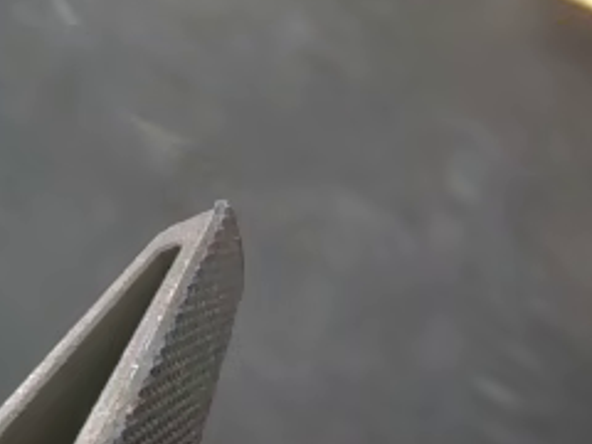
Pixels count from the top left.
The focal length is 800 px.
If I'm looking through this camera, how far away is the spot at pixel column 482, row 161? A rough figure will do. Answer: Close to 29 cm.
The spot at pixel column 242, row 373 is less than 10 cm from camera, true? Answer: no
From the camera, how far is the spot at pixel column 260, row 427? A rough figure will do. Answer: I'd estimate 28 cm.
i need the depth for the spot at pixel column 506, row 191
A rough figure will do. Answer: I'd estimate 28 cm.
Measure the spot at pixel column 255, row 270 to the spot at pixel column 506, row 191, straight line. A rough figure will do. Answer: Looks like 10 cm.
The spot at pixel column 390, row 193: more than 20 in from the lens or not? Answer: no
